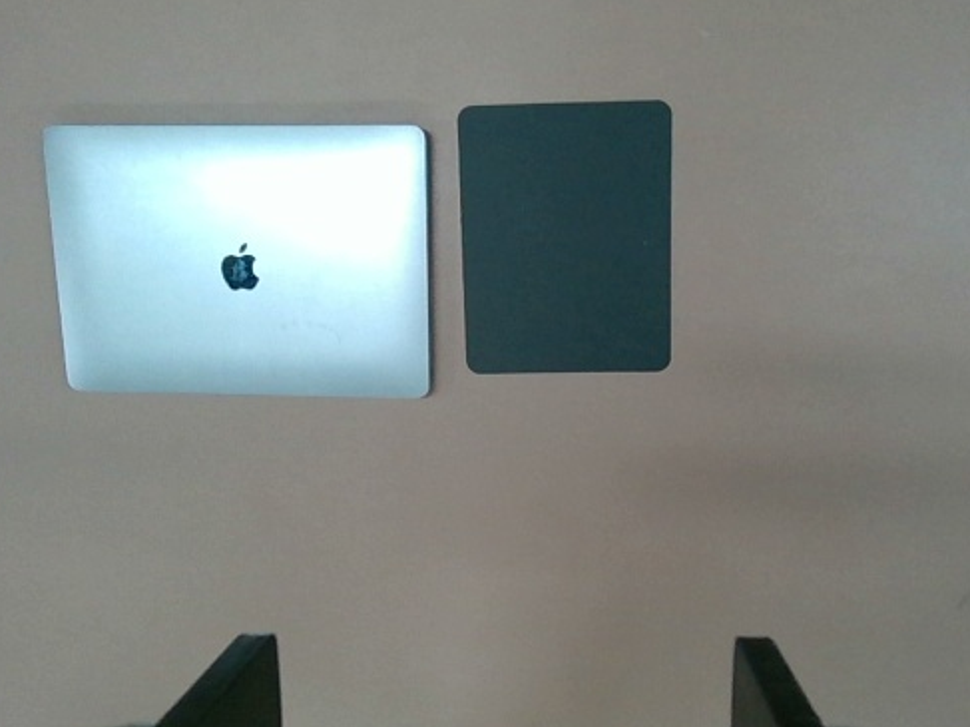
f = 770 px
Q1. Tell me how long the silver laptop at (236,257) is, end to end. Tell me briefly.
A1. 30.3 centimeters end to end.

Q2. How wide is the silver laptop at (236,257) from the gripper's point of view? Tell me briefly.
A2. I'd estimate 21.1 centimeters.

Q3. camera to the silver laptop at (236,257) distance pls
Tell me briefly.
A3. That's 61.1 centimeters.

